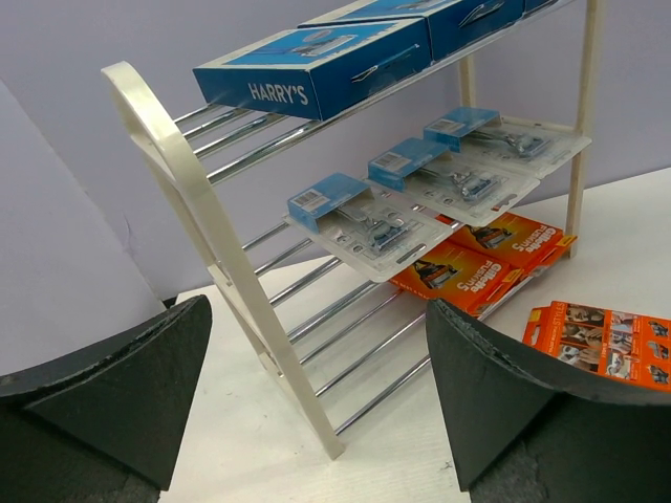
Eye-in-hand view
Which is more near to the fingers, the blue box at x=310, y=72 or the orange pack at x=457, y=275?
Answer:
The blue box is closer.
